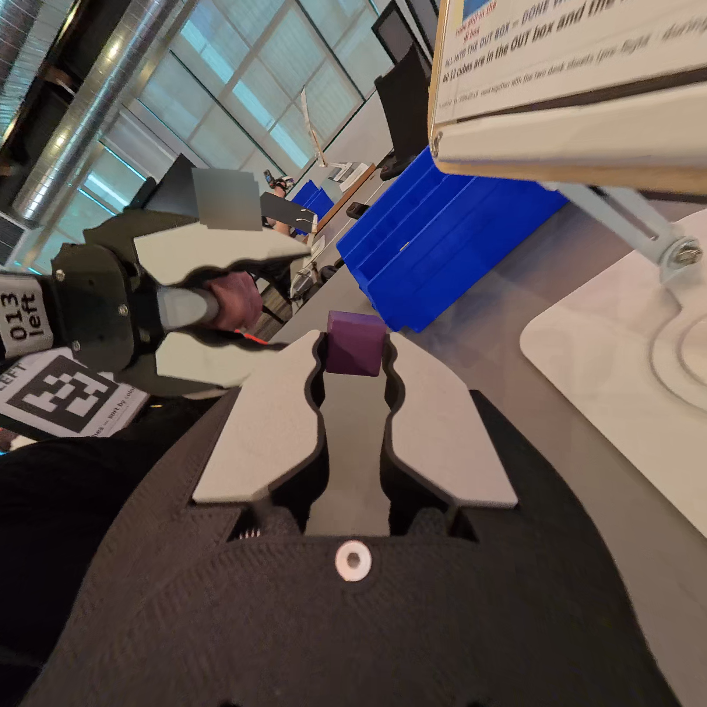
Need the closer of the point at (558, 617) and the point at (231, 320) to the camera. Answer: the point at (558, 617)
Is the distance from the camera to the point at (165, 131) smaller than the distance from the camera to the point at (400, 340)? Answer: no
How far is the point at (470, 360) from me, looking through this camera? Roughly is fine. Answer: ~29 cm
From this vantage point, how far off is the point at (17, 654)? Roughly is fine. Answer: ~23 cm
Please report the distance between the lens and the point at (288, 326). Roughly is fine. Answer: ~75 cm
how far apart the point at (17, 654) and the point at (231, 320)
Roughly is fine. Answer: ~32 cm
